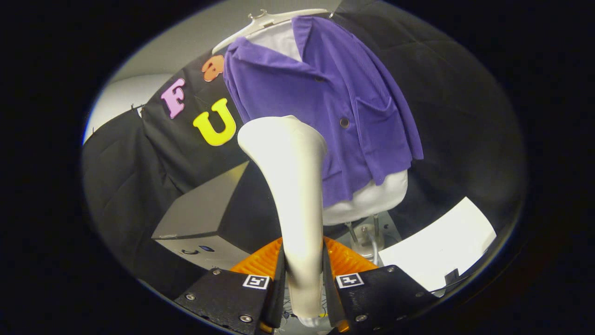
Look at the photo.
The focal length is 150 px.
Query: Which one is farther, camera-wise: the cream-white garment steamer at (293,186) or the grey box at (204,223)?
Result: grey box
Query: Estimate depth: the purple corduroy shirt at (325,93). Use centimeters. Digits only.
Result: 28.7
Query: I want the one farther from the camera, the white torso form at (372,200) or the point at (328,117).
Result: white torso form at (372,200)
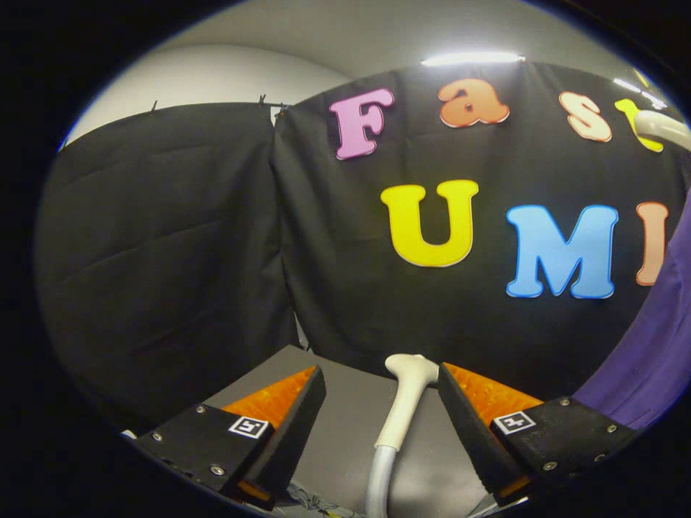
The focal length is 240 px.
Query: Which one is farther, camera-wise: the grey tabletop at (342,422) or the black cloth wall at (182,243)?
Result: black cloth wall
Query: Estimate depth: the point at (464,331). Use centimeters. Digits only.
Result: 70.6
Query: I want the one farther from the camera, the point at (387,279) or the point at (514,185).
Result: point at (387,279)
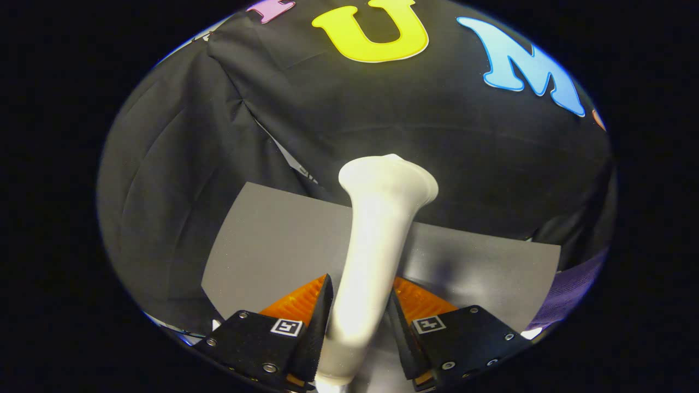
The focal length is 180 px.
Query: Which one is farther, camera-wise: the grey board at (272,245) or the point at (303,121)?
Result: point at (303,121)
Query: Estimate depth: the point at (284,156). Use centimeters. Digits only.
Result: 82.7
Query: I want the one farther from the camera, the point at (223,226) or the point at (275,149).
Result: point at (275,149)
